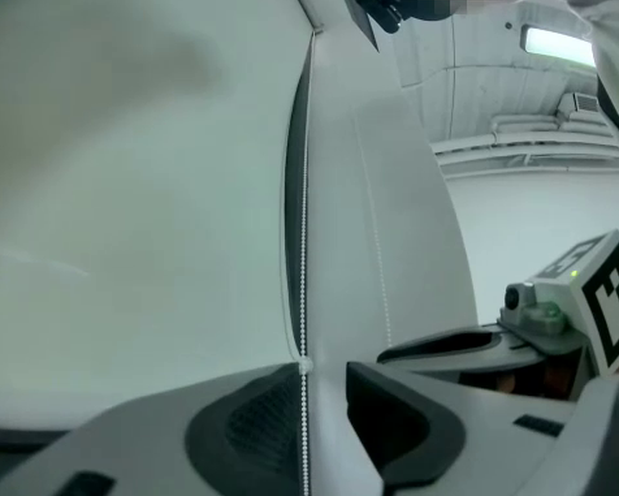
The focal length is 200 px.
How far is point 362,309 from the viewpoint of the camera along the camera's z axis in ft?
0.804

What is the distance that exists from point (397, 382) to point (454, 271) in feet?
0.645

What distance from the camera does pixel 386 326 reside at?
0.222 m

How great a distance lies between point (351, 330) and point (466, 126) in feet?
7.259

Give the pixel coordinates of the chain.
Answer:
(303, 262)

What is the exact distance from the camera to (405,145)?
0.299 meters

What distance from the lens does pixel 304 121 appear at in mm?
407

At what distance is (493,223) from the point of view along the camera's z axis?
55.16 inches

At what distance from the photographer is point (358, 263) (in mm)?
270

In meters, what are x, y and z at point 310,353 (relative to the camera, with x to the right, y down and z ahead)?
(0.000, 0.149, 0.254)

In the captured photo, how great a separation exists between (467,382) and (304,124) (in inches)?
19.44

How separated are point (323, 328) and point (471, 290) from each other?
0.200 meters

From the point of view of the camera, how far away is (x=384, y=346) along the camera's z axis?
0.214 meters

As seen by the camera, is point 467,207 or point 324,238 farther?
point 467,207

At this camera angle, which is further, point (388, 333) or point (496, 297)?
point (496, 297)

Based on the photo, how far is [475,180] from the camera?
159.9cm

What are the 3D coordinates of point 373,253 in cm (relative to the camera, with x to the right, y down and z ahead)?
(8.9, 0.6, 26.3)

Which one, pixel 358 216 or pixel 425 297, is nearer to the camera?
pixel 425 297
